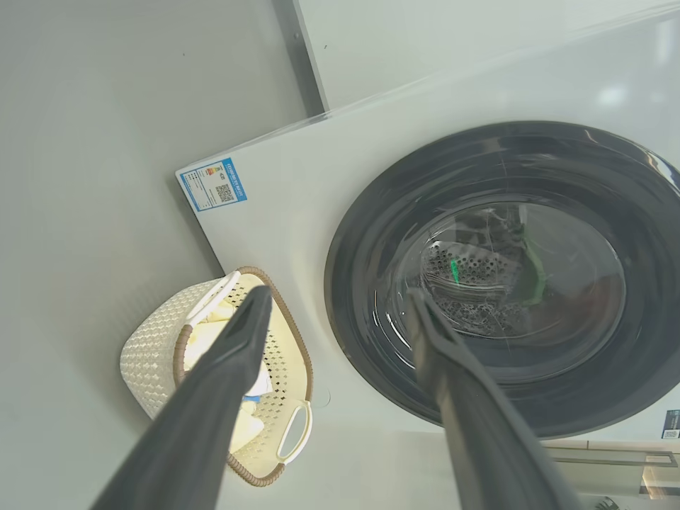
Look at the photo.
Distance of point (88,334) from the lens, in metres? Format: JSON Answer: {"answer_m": 0.413}
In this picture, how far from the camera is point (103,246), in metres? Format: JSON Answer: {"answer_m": 0.441}
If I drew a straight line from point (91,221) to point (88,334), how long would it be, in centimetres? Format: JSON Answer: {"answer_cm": 14.0}
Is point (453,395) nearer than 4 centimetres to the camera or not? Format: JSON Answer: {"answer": false}
